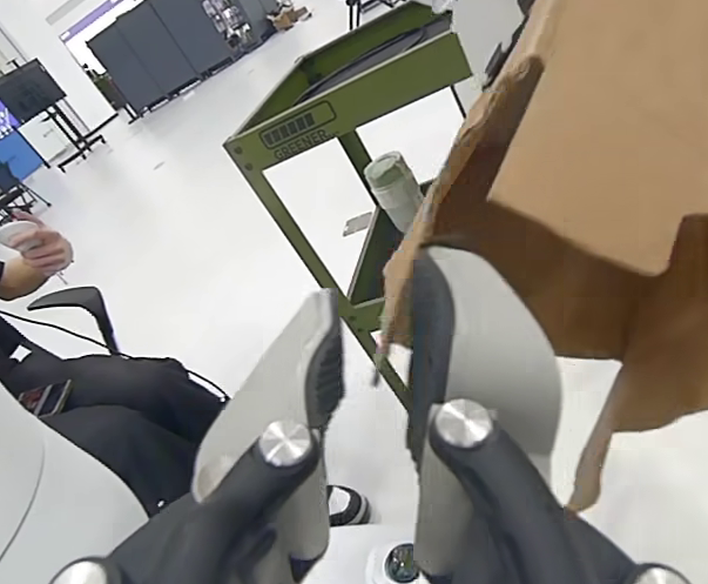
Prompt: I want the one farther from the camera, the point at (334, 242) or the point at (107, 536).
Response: the point at (334, 242)

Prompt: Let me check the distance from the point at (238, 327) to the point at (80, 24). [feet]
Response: 16.1 ft

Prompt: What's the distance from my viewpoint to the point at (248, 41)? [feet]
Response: 16.4 ft

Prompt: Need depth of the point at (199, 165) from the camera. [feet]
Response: 12.6 ft

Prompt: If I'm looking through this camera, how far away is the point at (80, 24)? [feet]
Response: 18.0 ft

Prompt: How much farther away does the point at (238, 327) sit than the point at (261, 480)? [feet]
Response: 6.4 ft

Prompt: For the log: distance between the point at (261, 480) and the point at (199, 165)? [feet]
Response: 13.1 ft

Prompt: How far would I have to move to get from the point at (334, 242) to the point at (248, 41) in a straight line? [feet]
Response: 11.7 ft

